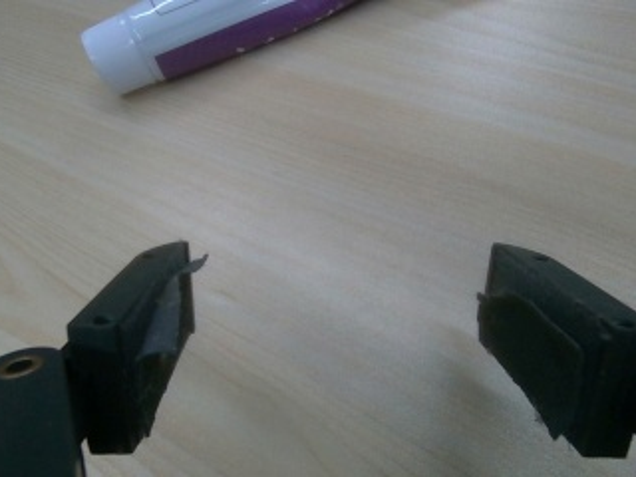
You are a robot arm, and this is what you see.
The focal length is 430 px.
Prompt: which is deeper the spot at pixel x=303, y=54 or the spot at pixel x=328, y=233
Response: The spot at pixel x=303, y=54.

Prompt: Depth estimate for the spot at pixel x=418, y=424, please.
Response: 116 mm.

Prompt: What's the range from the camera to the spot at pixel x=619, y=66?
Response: 165 mm.

